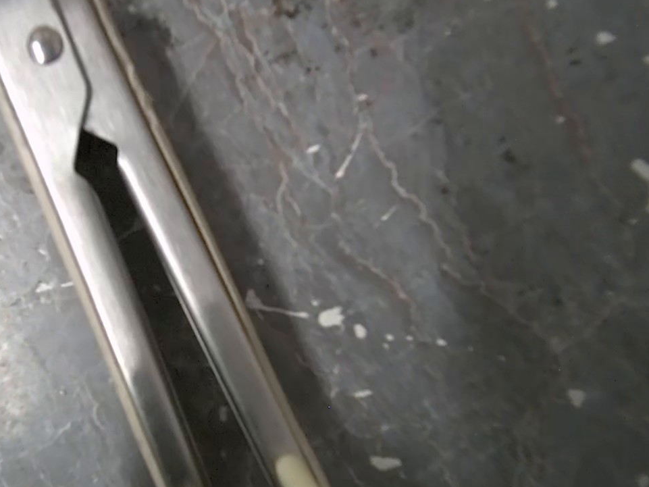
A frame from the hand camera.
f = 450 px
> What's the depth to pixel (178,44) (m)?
It's 0.095 m away.
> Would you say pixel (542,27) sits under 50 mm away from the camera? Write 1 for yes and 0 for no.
0
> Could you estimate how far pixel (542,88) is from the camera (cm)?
I'd say 11.6 cm.
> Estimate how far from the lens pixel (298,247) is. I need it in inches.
Depth: 4.2 in.
